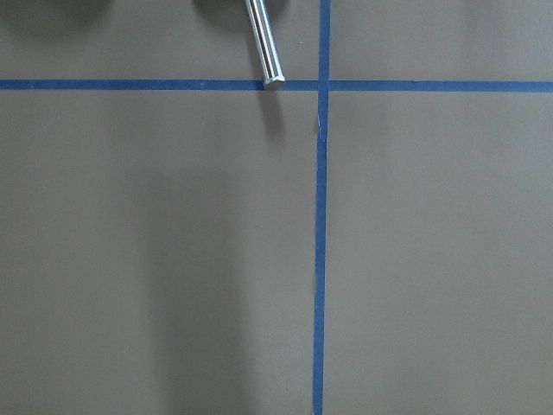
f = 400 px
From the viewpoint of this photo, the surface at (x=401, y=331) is 0.389 m away.
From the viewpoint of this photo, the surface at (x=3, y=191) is 0.397 m away.
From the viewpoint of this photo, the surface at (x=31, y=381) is 0.399 m away.
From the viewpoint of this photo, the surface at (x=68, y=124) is 0.394 m away.
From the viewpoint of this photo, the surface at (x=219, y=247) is 0.392 m away.
